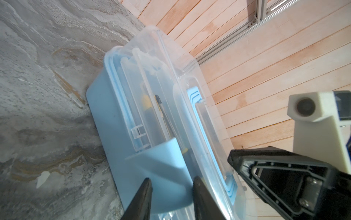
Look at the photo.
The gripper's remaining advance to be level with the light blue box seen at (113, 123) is 6 cm.
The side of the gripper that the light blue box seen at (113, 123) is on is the left.
